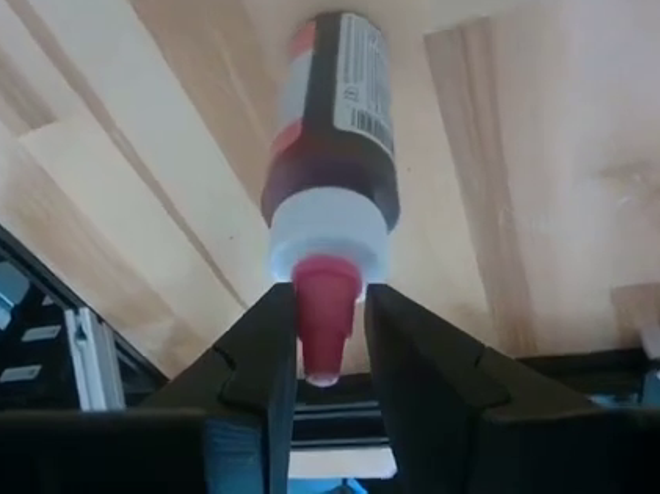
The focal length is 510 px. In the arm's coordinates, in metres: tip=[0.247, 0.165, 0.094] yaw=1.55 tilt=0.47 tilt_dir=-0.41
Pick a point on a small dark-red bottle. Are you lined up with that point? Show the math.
Small dark-red bottle: pixel (326, 116)
Going straight down, the gripper lands at: (330, 300)
Error right in the picture: about -0.007 m
Error up in the picture: about 0.018 m
Picture right, in the arm's axes = (cos(yaw), sin(yaw)) = (cos(1.55), sin(1.55)) = (0.021, 1.000)
Picture up, in the arm's axes = (-sin(yaw), cos(yaw)) = (-1.000, 0.021)
Move = error right * picture right + error up * picture up = -0.007 * (0.021, 1.000) + 0.018 * (-1.000, 0.021) = (-0.018, -0.007) m
Target = tip + move = (0.247, 0.165) + (-0.018, -0.007) = (0.229, 0.158) m
Length of the move = sqrt((-0.018)^2 + (-0.007)^2) = 0.019 m
Lined up (within 0.02 m)? 0.019 < 0.02, so yes
